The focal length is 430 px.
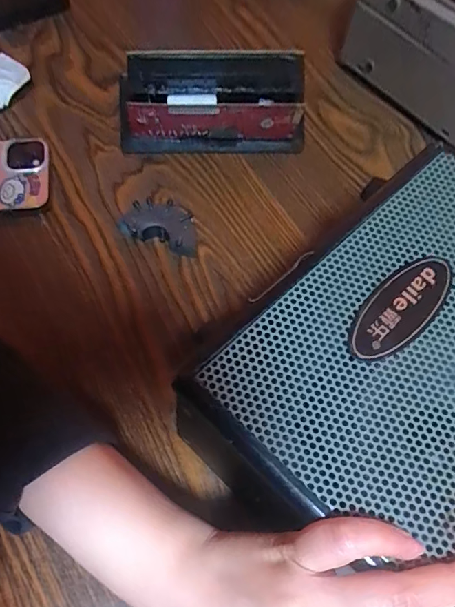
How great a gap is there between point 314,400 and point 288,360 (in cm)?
2.1

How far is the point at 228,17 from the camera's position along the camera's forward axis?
1.631 ft

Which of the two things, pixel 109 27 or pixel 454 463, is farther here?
pixel 109 27

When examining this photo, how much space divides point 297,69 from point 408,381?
0.260 meters

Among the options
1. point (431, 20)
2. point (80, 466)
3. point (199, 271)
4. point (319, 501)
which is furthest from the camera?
point (431, 20)

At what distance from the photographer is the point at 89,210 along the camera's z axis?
1.181ft

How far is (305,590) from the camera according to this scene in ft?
0.493

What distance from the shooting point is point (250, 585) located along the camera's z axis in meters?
0.161

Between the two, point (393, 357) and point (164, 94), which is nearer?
point (393, 357)

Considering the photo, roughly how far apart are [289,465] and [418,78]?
34.9 centimetres

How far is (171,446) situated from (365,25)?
0.364m

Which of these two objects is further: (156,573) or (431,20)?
(431,20)

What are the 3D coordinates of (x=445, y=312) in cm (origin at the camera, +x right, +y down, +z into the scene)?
(10.2, 0.9, 22.1)

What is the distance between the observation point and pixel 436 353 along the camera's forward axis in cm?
21.1

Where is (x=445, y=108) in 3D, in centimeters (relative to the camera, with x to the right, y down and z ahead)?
(16.4, -14.1, 39.4)

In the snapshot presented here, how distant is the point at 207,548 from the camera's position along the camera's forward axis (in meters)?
0.181

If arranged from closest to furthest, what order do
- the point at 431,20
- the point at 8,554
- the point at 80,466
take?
the point at 80,466, the point at 8,554, the point at 431,20

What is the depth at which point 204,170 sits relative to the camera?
0.386m

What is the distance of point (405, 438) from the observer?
0.188 meters

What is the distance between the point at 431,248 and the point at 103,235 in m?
0.232

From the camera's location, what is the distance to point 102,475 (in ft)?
0.657

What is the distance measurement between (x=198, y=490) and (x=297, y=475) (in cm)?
10.5

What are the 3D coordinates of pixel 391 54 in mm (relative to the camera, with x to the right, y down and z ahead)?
(126, -188, 410)
